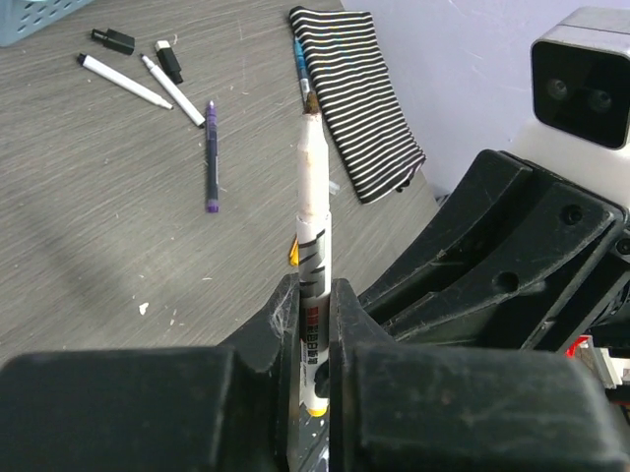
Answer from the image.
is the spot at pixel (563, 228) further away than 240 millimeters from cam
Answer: No.
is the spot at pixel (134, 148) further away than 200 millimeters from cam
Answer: Yes.
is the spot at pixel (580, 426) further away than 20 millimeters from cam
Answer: Yes.
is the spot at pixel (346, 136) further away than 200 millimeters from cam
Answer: Yes.
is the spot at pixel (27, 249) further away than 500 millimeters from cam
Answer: No.
